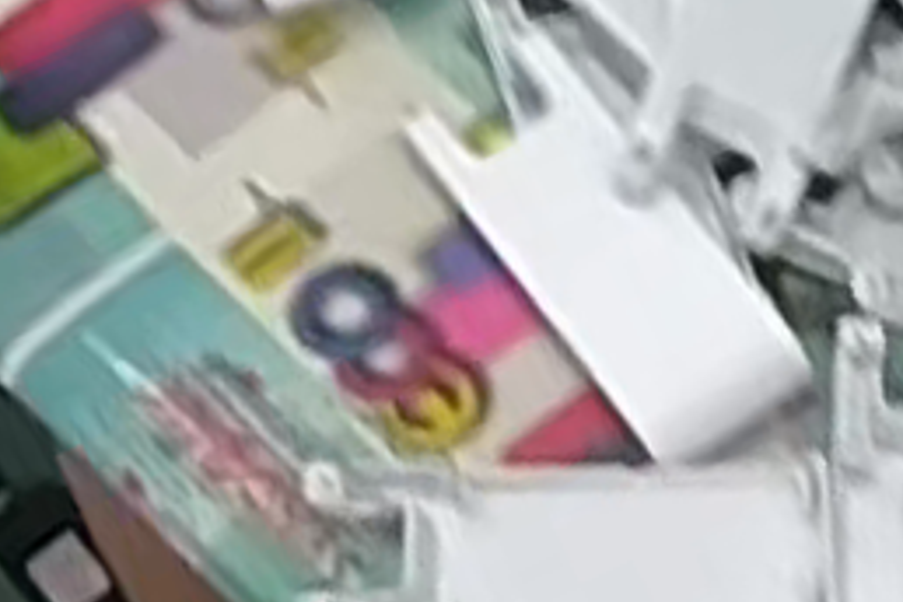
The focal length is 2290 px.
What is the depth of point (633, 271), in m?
0.482
